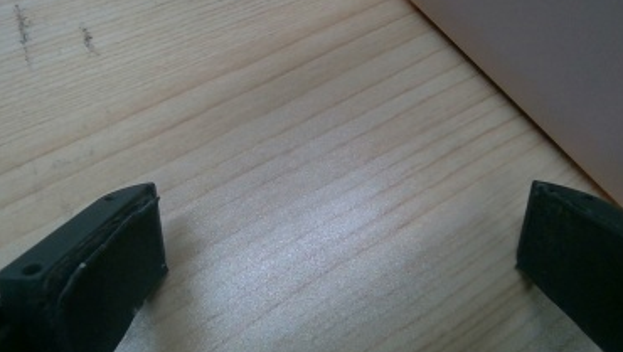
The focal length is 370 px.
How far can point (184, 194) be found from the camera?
0.365 ft

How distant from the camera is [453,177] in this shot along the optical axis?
0.119 meters

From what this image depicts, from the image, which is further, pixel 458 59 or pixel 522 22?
pixel 458 59

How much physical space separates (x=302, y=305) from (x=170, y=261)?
39 mm

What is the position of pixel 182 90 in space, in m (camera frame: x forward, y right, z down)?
(0.127, -0.045, -0.030)

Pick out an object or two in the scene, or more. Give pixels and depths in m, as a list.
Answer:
- pink box wall [549,56]: 0.111 m

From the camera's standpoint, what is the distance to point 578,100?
4.32 inches

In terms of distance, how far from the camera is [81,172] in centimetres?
11.2

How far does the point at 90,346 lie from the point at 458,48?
14.5cm

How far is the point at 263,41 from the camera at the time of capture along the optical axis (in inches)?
5.43

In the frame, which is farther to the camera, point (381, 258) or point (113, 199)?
point (381, 258)

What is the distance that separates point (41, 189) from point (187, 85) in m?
0.057

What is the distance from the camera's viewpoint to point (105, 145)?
0.382 feet

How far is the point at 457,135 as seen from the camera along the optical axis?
12.6 cm

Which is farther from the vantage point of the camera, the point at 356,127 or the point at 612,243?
the point at 356,127

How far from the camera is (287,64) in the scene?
13.4cm

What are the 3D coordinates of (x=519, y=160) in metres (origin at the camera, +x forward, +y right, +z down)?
(0.123, 0.069, -0.005)

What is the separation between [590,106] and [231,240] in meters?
0.111
